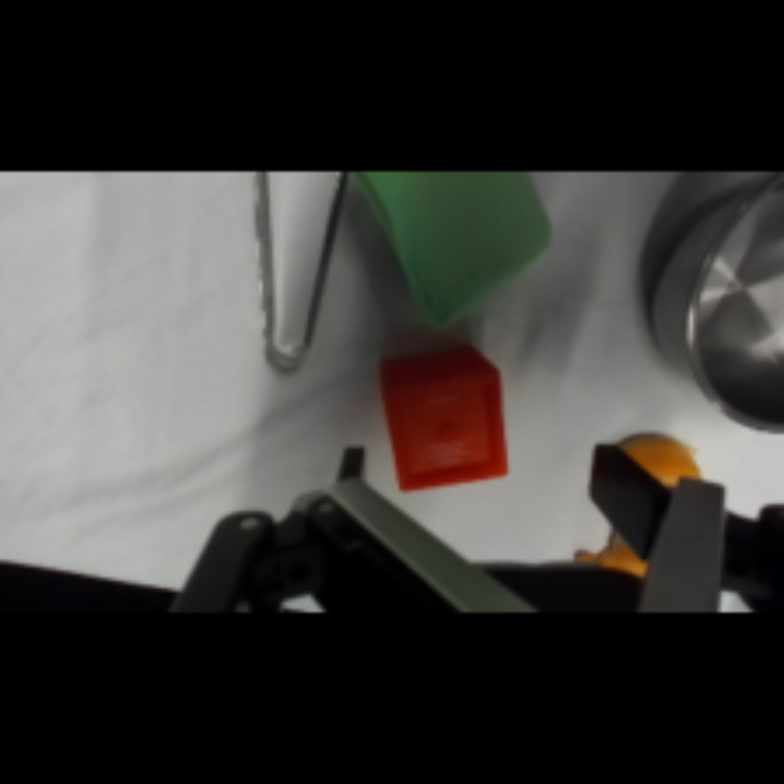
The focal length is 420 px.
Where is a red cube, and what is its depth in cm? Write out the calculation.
Pixel: (446, 414)
Endpoints: (435, 352), (454, 480)
Size in the image = sqrt((454 - 435)^2 + (480 - 352)^2) = 129 px
True size: about 6.8 cm
Depth = focal length * true size / size in the image = 420 * 6.8 / 129 = 22.1 cm
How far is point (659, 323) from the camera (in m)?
0.226
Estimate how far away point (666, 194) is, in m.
0.220
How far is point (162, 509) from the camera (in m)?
0.267
